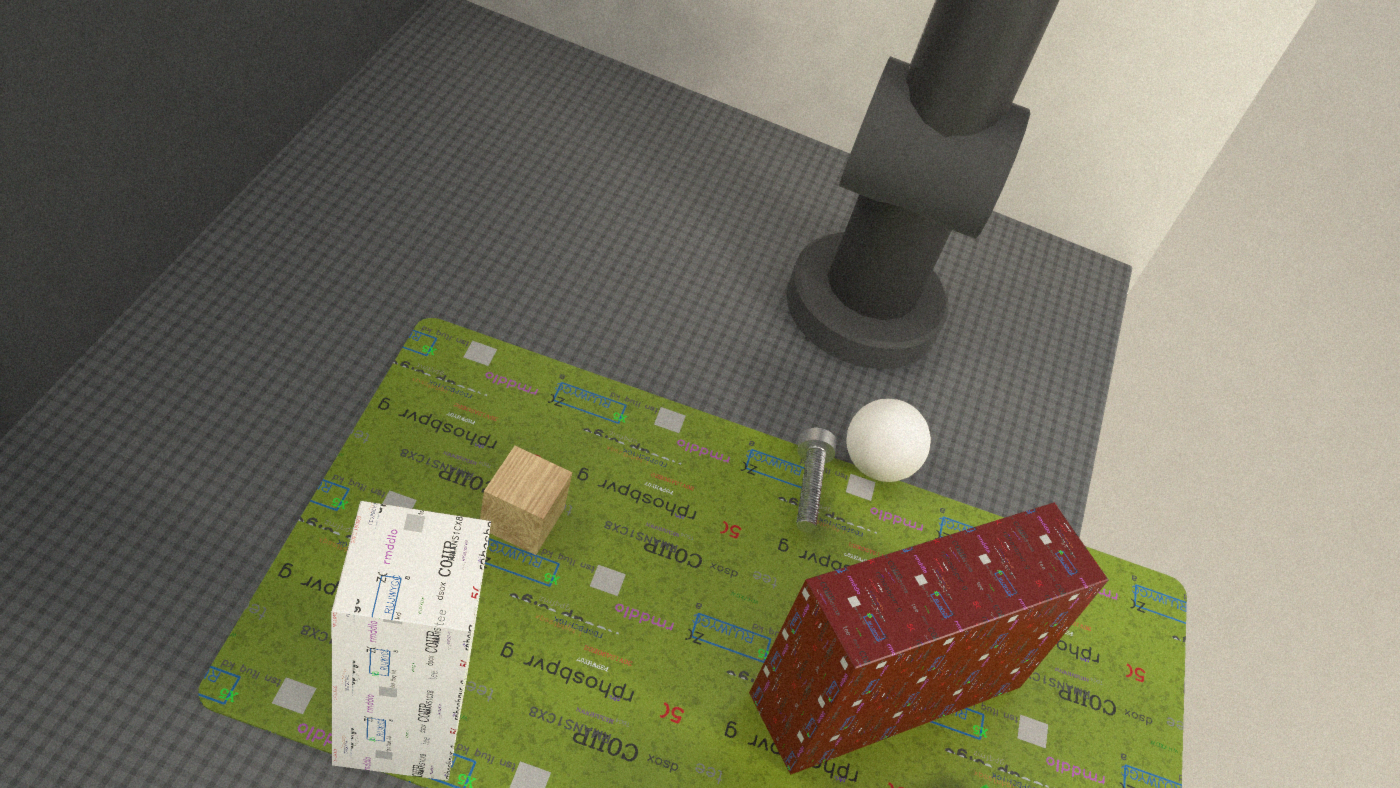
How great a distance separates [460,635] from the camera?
0.716 meters

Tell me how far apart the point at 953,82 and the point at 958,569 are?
0.368 m

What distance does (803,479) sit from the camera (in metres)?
1.053

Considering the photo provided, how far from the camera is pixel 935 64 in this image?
99.2 cm

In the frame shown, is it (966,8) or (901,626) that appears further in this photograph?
(966,8)

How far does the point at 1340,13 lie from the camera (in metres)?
3.119

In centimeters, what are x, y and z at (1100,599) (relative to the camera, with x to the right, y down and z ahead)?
(31.7, 16.2, 105.9)

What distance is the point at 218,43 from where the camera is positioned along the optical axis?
101.7 centimetres

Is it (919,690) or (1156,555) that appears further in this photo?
(1156,555)

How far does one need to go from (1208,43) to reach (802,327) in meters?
0.426

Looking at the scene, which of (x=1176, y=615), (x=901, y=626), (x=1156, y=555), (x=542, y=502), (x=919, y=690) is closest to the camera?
(x=901, y=626)

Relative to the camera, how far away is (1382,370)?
91.53 inches

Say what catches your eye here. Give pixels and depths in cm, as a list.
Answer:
- ball (888, 440): 104.1 cm
- box (921, 633): 81.9 cm

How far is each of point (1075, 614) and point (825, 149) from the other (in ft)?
2.008

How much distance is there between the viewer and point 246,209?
1.138 m

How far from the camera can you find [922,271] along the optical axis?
3.692 feet

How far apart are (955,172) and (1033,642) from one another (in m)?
0.356

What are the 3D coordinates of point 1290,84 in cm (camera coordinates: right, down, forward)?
(126.5, -66.3, 287.0)
